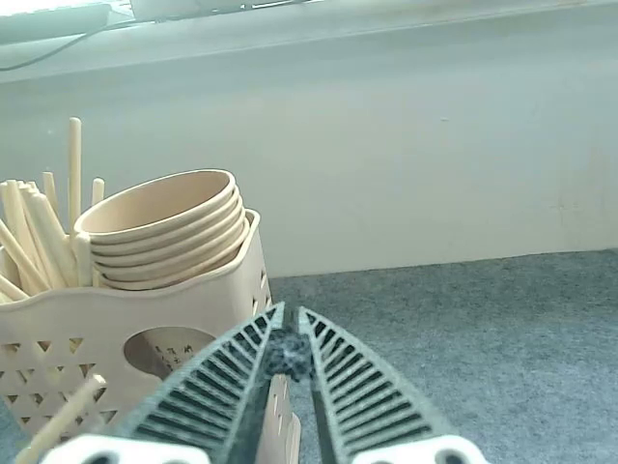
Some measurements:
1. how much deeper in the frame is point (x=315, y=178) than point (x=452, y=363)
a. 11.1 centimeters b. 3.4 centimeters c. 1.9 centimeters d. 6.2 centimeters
a.
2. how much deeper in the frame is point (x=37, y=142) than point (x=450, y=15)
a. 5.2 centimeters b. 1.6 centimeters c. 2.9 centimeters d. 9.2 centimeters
d.
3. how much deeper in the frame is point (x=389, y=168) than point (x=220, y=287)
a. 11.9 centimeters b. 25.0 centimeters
b.
